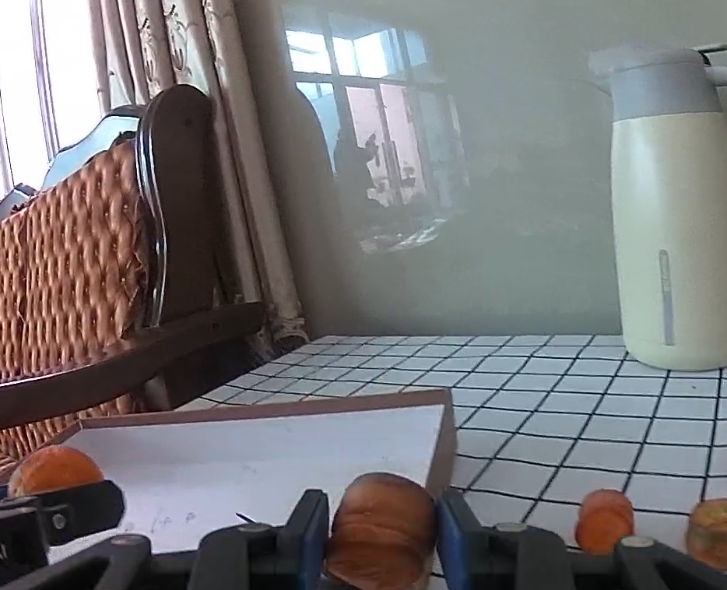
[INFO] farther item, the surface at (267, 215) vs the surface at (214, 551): the surface at (267, 215)
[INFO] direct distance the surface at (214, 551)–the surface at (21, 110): 196.6 centimeters
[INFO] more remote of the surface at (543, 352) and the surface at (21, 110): the surface at (21, 110)
